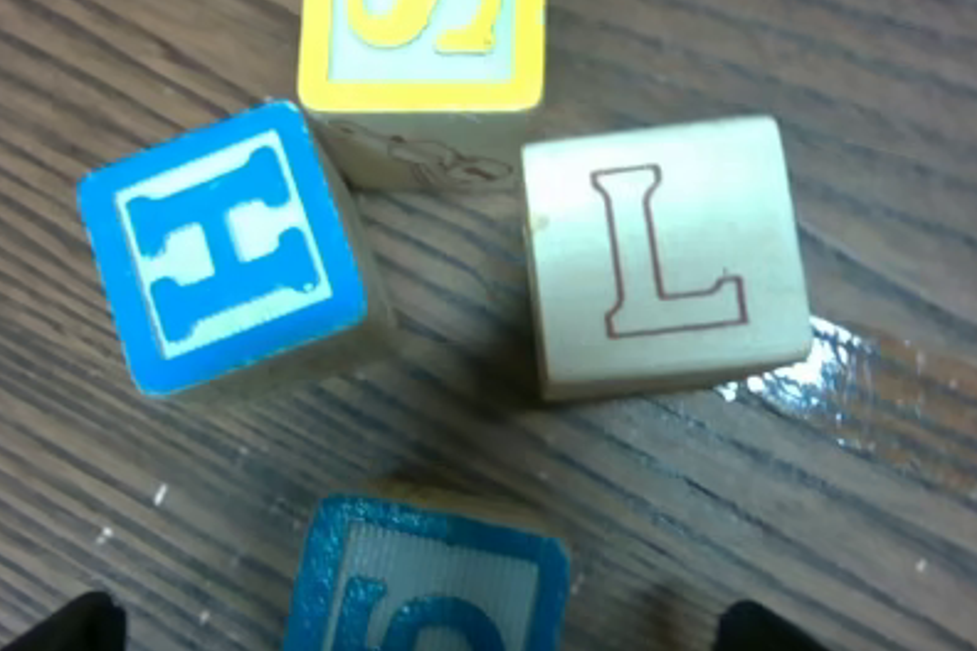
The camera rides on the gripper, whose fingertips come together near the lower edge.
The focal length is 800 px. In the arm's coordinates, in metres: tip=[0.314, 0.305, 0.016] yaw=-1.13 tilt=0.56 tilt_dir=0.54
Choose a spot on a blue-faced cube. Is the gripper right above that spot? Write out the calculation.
Blue-faced cube: pixel (432, 588)
Where the gripper would land: (437, 640)
Gap right in the picture ≈ 0.000 m
Gap up in the picture ≈ 0.008 m
Picture right, in the arm's axes = (cos(yaw), sin(yaw)) = (cos(-1.13), sin(-1.13)) = (0.427, -0.904)
Picture up, in the arm's axes = (-sin(yaw), cos(yaw)) = (0.904, 0.427)
Move = gap right × picture right + gap up × picture up = 0.000 × (0.427, -0.904) + 0.008 × (0.904, 0.427) = (0.007, 0.003) m
New position = tip + move = (0.314, 0.305) + (0.007, 0.003) = (0.321, 0.308) m
Distance to move = √(0.007² + 0.003²) = 0.008 m
Lined up (within 0.02 m)? 0.008 < 0.02, so yes
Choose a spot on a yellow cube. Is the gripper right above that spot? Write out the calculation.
Yellow cube: pixel (423, 45)
Where the gripper would land: (437, 640)
Gap right in the picture ≈ -0.002 m
Gap up in the picture ≈ 0.072 m
Picture right, in the arm's axes = (cos(yaw), sin(yaw)) = (cos(-1.13), sin(-1.13)) = (0.427, -0.904)
Picture up, in the arm's axes = (-sin(yaw), cos(yaw)) = (0.904, 0.427)
Move = gap right × picture right + gap up × picture up = -0.002 × (0.427, -0.904) + 0.072 × (0.904, 0.427) = (0.064, 0.033) m
New position = tip + move = (0.314, 0.305) + (0.064, 0.033) = (0.378, 0.338) m
Distance to move = √(0.064² + 0.033²) = 0.072 m
Lined up (within 0.02 m)? 0.072 ≥ 0.02, so no
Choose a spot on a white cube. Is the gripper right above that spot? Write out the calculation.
White cube: pixel (662, 228)
Where the gripper would land: (437, 640)
Gap right in the picture ≈ 0.026 m
Gap up in the picture ≈ 0.048 m
Picture right, in the arm's axes = (cos(yaw), sin(yaw)) = (cos(-1.13), sin(-1.13)) = (0.427, -0.904)
Picture up, in the arm's axes = (-sin(yaw), cos(yaw)) = (0.904, 0.427)
Move = gap right × picture right + gap up × picture up = 0.026 × (0.427, -0.904) + 0.048 × (0.904, 0.427) = (0.054, -0.003) m
New position = tip + move = (0.314, 0.305) + (0.054, -0.003) = (0.368, 0.302) m
Distance to move = √(0.054² + (-0.003)²) = 0.054 m
Lined up (within 0.02 m)? 0.054 ≥ 0.02, so no
